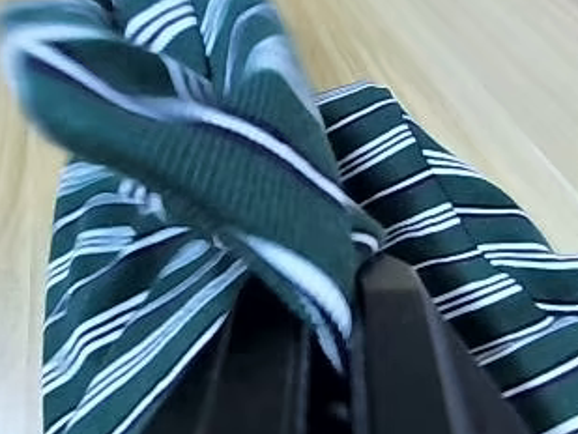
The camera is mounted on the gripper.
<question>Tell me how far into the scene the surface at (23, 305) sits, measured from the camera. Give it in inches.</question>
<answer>around 8.6 in</answer>
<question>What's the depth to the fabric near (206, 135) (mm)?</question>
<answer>around 77 mm</answer>
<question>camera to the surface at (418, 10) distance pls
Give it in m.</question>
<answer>around 0.341 m</answer>
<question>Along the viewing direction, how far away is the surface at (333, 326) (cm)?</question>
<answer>around 6.7 cm</answer>
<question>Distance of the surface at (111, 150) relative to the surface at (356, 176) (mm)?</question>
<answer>around 144 mm</answer>
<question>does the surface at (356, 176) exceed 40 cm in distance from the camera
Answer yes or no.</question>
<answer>no</answer>
